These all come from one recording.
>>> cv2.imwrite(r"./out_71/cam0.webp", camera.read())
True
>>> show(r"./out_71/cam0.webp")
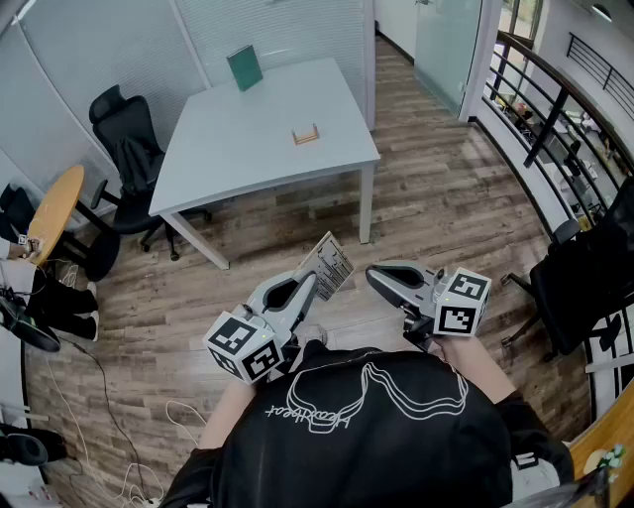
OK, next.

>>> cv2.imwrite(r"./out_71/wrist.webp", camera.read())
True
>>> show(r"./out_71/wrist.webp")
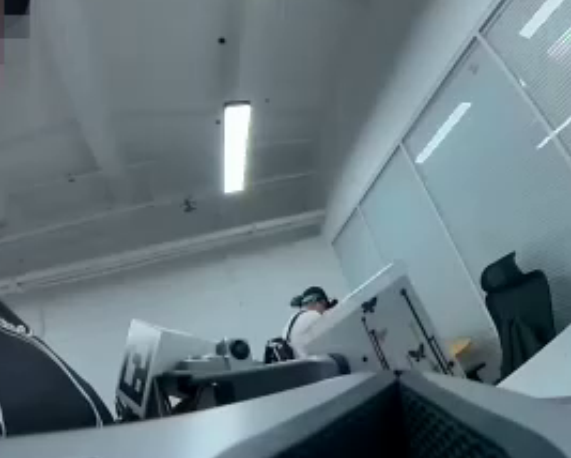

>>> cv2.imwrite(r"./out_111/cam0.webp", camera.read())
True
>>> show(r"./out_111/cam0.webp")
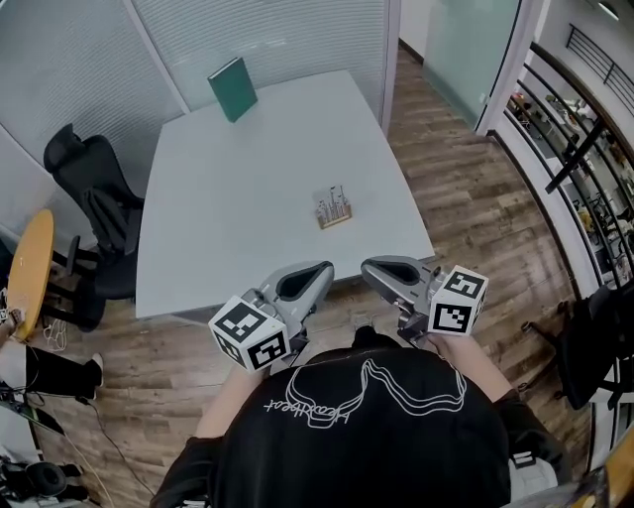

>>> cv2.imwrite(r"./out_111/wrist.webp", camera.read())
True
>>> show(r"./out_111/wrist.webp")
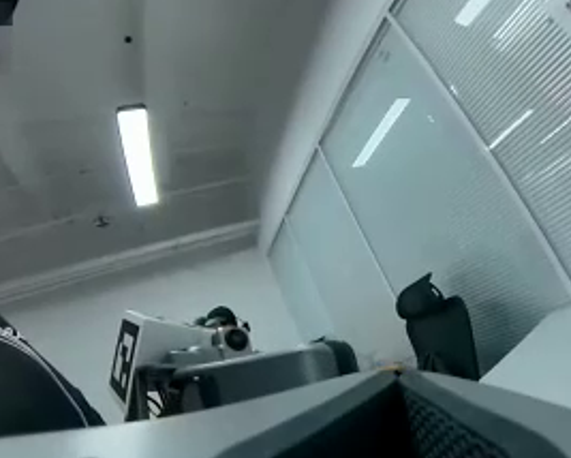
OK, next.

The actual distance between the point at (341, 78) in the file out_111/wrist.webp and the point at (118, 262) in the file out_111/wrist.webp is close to 321 cm.
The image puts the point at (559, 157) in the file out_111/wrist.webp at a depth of 83 cm.
